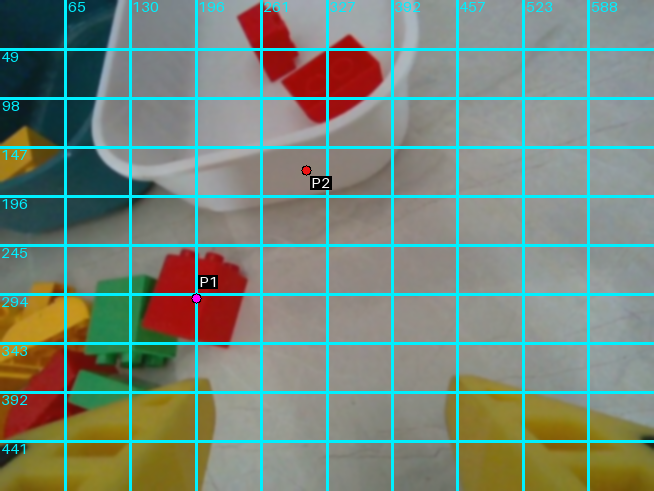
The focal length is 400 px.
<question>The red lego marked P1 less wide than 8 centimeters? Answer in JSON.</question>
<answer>{"value": true}</answer>
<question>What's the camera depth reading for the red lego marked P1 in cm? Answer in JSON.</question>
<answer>{"value_cm": 18.8}</answer>
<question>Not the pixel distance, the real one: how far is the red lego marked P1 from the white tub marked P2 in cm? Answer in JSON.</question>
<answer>{"value_cm": 7.9}</answer>
